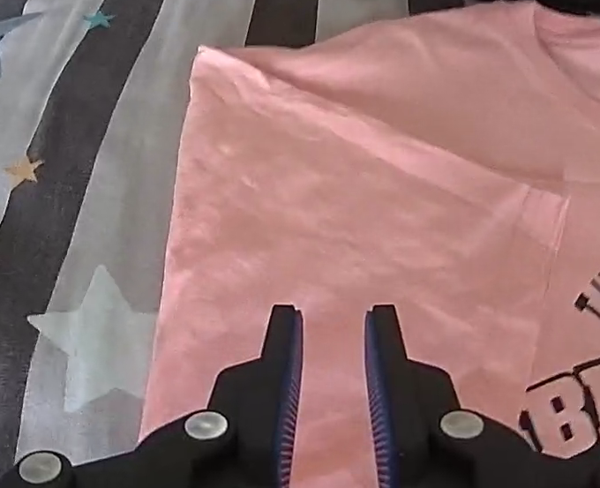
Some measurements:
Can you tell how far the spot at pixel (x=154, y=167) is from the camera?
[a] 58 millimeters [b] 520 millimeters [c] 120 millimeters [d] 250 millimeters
[d]
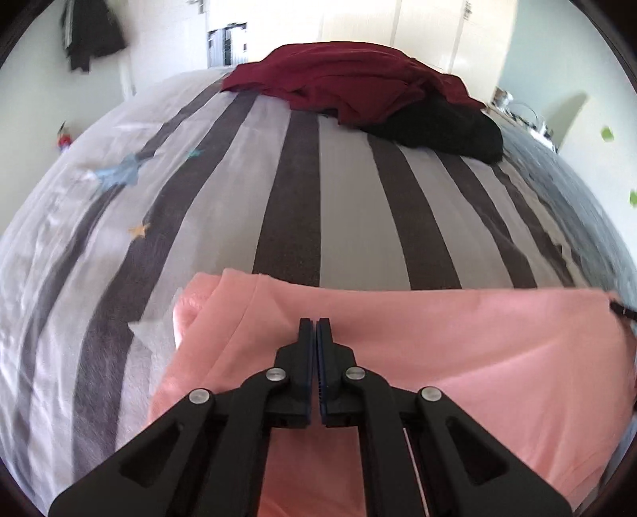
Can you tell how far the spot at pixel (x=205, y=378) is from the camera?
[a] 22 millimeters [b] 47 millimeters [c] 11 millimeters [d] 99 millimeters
[d]
